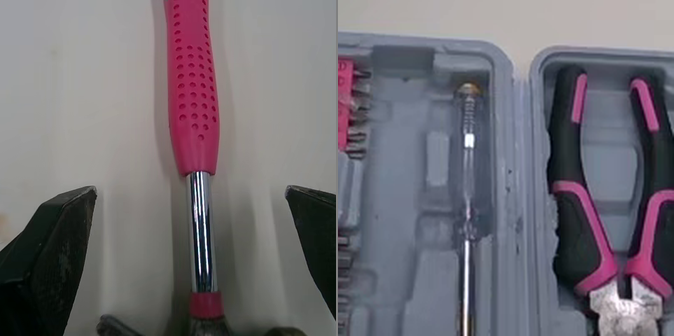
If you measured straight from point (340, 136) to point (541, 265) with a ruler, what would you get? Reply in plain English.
Somewhere around 0.093 meters.

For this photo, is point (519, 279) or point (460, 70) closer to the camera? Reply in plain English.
I'd say point (519, 279).

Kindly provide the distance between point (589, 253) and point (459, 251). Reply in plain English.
Around 0.048 meters, point to point.

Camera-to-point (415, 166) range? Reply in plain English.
About 0.273 meters from the camera.

